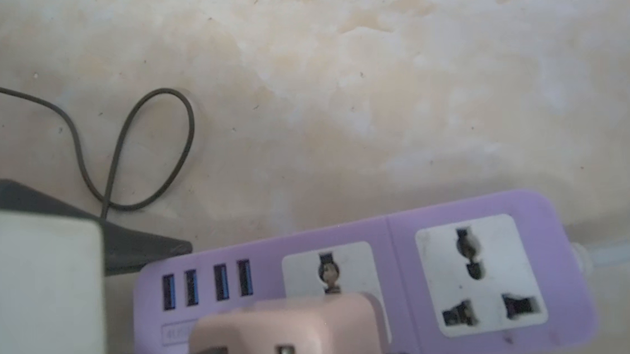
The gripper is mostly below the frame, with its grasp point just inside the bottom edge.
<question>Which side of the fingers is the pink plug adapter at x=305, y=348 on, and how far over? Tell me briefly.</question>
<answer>From here, 8 mm right.</answer>
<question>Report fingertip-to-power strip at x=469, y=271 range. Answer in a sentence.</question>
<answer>It's 70 mm.</answer>
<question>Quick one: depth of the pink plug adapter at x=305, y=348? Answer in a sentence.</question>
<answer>The camera is 78 mm from the pink plug adapter at x=305, y=348.</answer>
